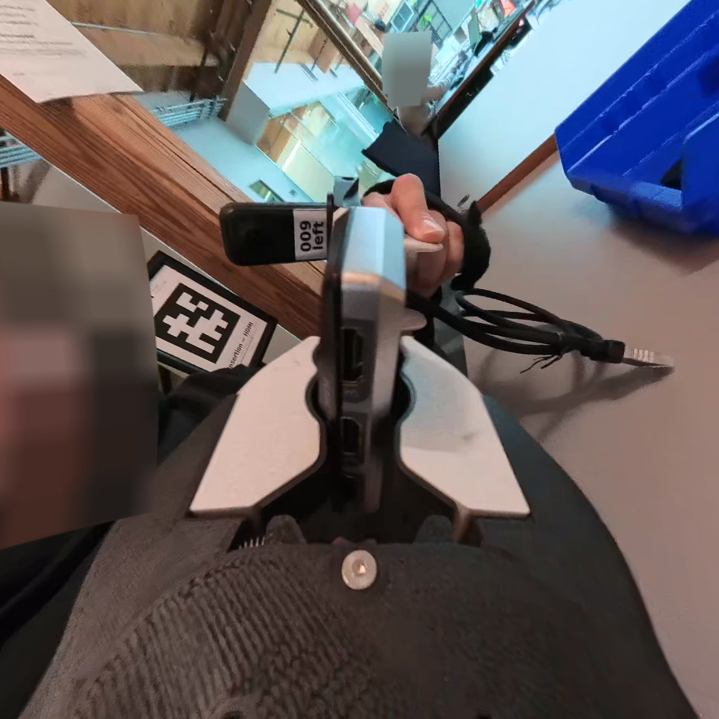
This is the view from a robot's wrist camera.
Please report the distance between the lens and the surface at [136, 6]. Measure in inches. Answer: ~113.2 inches
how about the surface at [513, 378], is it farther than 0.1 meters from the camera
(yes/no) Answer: yes
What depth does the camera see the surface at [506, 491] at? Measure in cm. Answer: ~6.6 centimeters
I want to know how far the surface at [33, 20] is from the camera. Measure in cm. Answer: ~61.2 centimeters
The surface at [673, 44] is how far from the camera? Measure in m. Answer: ~0.309 meters
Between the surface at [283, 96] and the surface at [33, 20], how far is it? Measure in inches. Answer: ~215.0 inches
